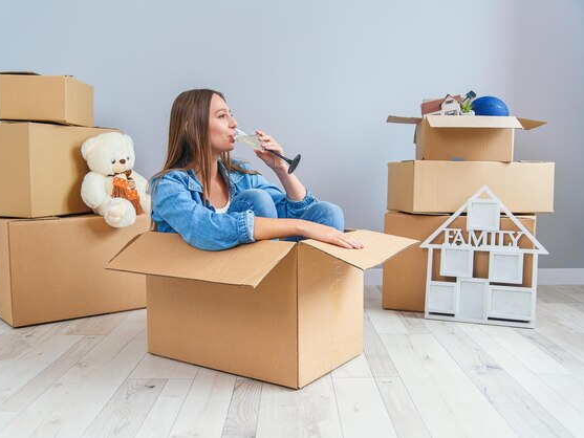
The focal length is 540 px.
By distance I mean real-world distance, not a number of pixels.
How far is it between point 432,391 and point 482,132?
3.12 feet

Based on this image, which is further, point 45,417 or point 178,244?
point 178,244

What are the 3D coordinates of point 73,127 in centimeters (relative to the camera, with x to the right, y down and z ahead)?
(-72, -30, 177)

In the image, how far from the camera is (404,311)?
187cm

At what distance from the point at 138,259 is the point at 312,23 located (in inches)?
52.2

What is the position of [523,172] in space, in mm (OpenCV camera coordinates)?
(754, -152, 1770)

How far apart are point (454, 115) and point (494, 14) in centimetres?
73

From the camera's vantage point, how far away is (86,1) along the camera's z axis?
2136 mm

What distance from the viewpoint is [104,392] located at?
1.17 metres

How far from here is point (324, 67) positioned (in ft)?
7.12

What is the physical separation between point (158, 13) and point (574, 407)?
6.35ft

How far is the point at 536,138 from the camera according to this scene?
2.23m

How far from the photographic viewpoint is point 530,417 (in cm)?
105

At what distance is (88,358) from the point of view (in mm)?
1386

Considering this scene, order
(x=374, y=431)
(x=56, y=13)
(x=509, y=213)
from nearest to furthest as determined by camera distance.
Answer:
(x=374, y=431)
(x=509, y=213)
(x=56, y=13)

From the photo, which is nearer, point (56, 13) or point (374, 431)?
point (374, 431)

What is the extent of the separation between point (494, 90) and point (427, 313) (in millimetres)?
1006

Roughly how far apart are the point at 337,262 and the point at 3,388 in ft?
2.66

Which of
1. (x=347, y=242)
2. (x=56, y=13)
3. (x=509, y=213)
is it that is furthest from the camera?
(x=56, y=13)

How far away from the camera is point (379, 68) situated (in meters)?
2.18

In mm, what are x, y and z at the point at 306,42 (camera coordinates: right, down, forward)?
(59, -708, 2160)

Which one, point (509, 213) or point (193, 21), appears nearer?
point (509, 213)

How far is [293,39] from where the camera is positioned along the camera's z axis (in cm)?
216
